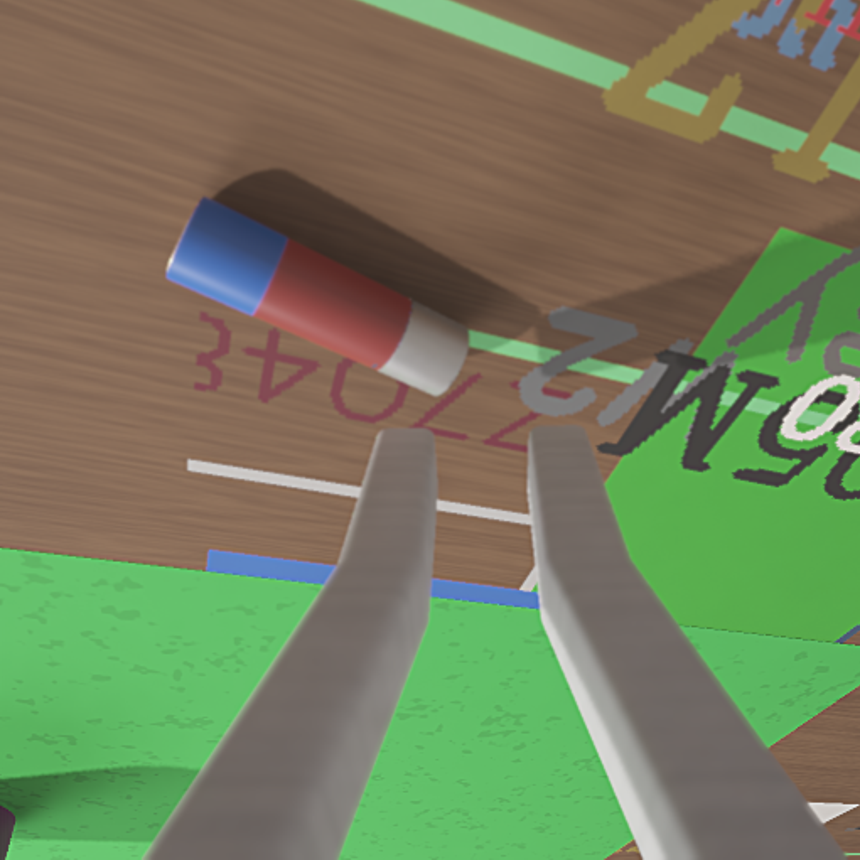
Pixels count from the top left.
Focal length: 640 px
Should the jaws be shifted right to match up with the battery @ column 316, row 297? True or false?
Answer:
False
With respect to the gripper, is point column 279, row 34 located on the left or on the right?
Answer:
Left
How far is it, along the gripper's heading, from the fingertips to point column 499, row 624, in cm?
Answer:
3.9 centimeters
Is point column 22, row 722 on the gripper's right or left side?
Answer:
Left
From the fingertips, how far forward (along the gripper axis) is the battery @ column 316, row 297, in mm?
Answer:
8 millimeters
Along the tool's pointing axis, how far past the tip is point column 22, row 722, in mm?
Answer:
34 millimeters
